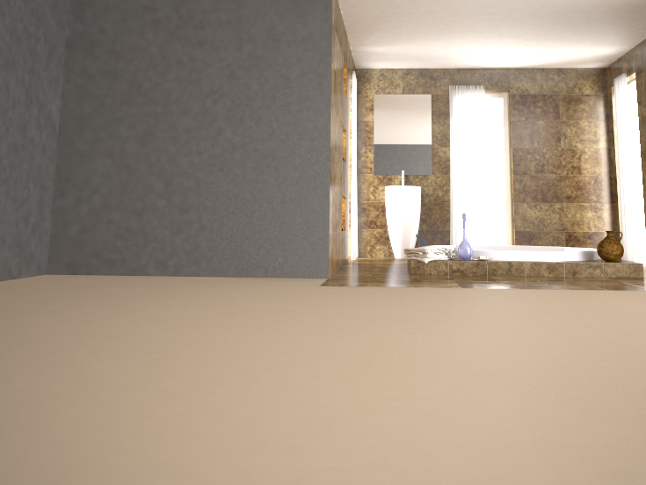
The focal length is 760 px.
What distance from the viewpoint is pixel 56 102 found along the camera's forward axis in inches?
253

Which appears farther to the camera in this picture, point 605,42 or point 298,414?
point 605,42

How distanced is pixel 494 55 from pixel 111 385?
7845mm

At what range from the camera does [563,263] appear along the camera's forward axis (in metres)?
6.75

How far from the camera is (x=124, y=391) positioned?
2.18 meters

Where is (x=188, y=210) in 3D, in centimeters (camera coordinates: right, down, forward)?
(-111, -27, 641)

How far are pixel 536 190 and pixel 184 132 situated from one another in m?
5.26

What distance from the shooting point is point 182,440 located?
1718 mm

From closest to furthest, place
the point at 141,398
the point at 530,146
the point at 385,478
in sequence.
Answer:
the point at 385,478
the point at 141,398
the point at 530,146

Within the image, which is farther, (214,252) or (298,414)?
(214,252)

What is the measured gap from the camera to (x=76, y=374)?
240 cm

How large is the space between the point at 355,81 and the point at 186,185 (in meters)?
3.44

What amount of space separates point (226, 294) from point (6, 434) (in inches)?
124

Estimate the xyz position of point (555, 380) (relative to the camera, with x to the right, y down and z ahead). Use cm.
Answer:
(68, 39, 235)

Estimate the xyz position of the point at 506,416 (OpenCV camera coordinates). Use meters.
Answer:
(0.44, 0.40, 1.93)

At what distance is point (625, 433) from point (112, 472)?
42.4 inches

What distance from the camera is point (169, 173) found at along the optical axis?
21.1 feet

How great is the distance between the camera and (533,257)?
22.6 feet

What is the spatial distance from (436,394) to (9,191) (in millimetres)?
4550

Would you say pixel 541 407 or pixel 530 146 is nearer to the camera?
pixel 541 407

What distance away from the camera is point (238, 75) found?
6349mm

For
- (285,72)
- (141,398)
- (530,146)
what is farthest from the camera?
(530,146)

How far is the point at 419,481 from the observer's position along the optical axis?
4.80ft
